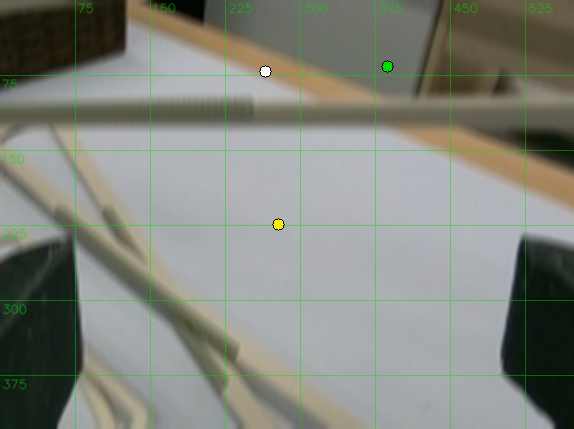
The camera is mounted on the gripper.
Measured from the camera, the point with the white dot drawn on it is 60cm away.
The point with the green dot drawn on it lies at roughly 159cm from the camera.
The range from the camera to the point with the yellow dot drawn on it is 36cm.
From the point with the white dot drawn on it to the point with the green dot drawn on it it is 107cm.
